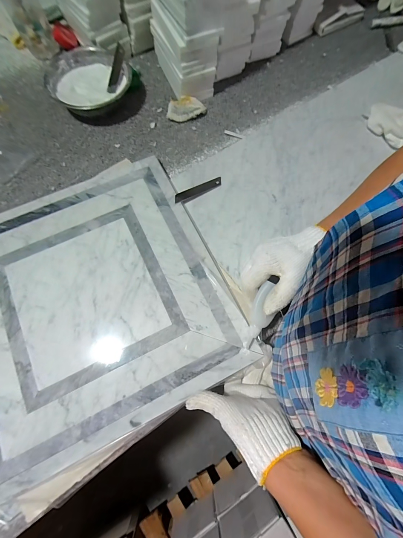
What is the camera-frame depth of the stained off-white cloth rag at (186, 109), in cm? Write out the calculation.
Opposite edges: (166, 117), (204, 105)
True size across the line of sight ≈ 8.3 cm
Size in the image = sqrt((204 - 166)^2 + (117 - 105)^2) = 40 px
Focal length ≈ 240 px
Depth = focal length * true size / size in the image = 240 * 8.3 / 40 = 49.8 cm
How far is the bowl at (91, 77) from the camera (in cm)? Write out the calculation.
Opposite edges: (43, 79), (132, 79)
True size across the line of sight ≈ 18.2 cm
Size in the image = 132 - 43 = 89 px
Depth = focal length * true size / size in the image = 240 * 18.2 / 89 = 49.1 cm
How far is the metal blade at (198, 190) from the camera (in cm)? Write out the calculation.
Opposite edges: (175, 200), (221, 182)
True size across the line of sight ≈ 9.1 cm
Size in the image = sqrt((221 - 175)^2 + (200 - 182)^2) = 49 px
Depth = focal length * true size / size in the image = 240 * 9.1 / 49 = 44.6 cm
